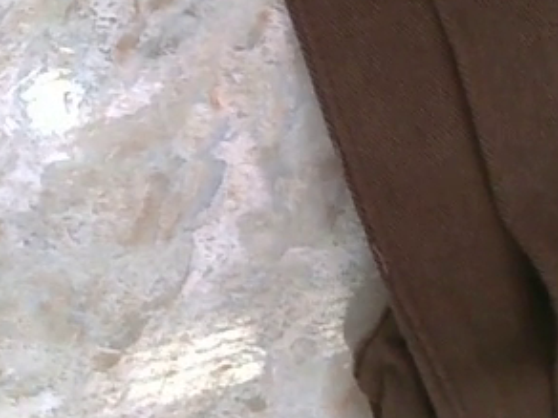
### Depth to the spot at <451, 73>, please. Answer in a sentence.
From where the picture was taken, the spot at <451, 73> is about 207 millimeters away.

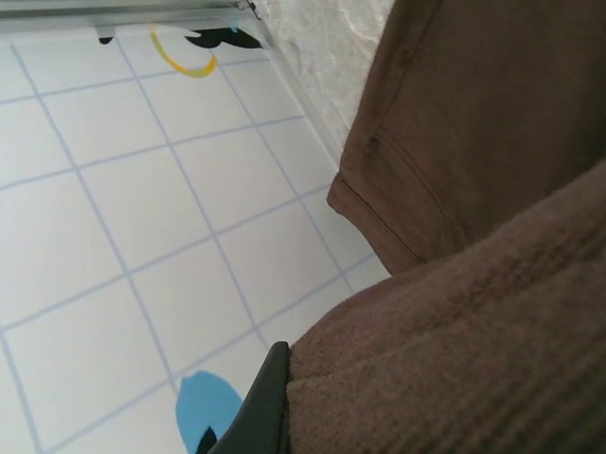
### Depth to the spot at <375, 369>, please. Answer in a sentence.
From where the picture was taken, the spot at <375, 369> is about 64 millimeters away.

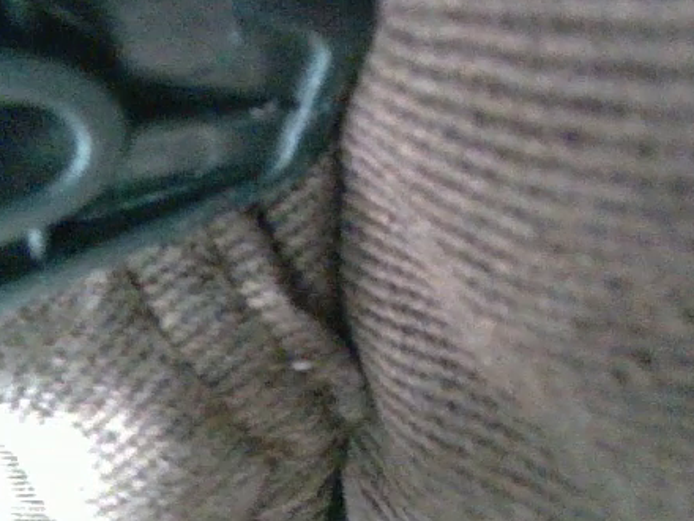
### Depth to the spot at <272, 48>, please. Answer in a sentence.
From where the picture was taken, the spot at <272, 48> is about 34 millimeters away.

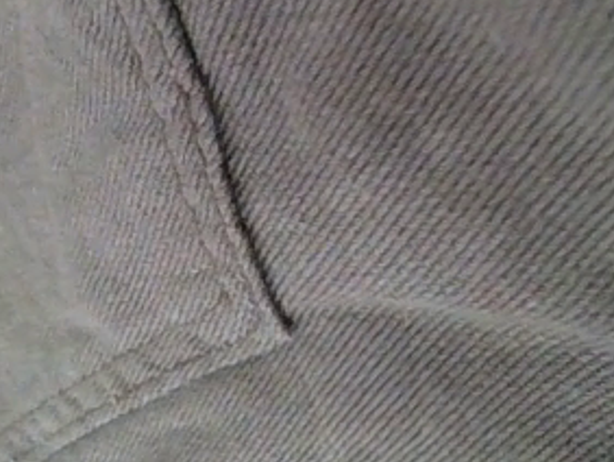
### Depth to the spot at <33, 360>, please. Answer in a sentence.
From where the picture was taken, the spot at <33, 360> is about 163 millimeters away.

